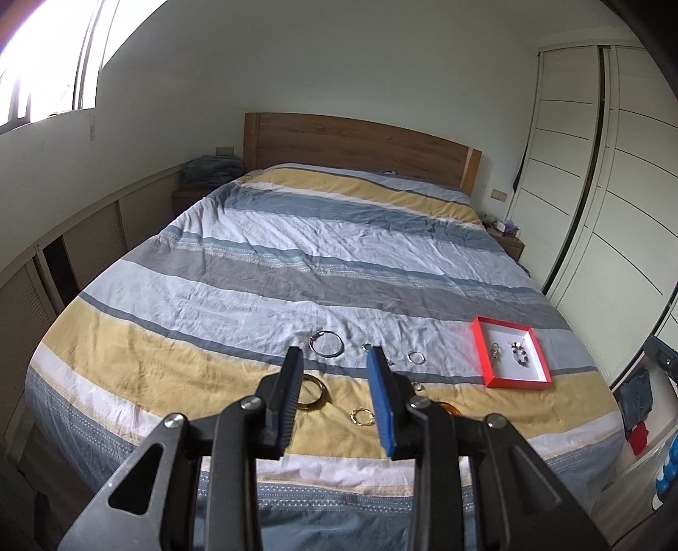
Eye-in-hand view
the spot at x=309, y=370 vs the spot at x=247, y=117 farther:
spot at x=247, y=117
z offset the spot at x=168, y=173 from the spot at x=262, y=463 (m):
1.16
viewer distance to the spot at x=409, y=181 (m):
1.67
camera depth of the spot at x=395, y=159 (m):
1.77
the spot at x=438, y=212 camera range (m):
1.51
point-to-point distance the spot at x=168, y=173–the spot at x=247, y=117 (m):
0.73
